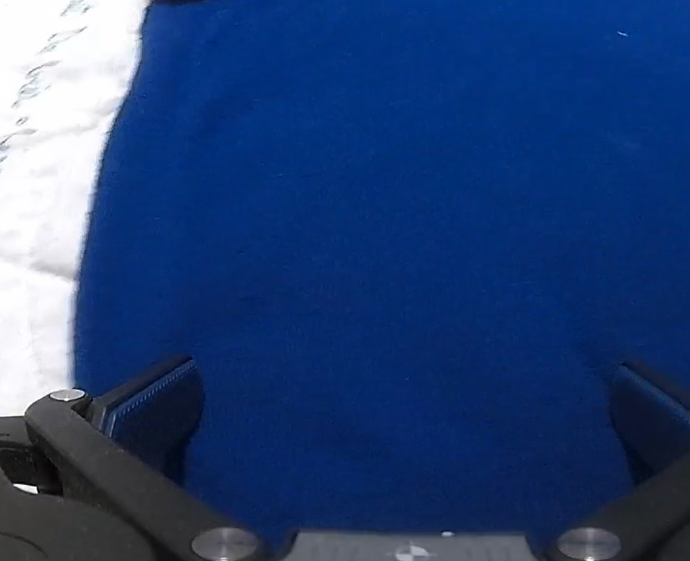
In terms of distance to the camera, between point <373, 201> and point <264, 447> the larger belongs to point <373, 201>.
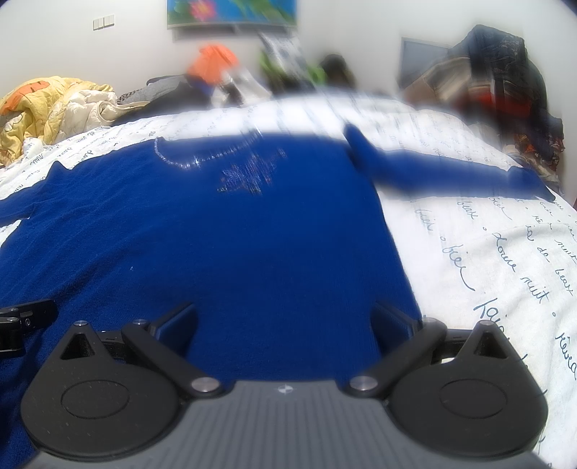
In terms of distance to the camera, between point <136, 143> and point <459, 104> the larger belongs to point <459, 104>.
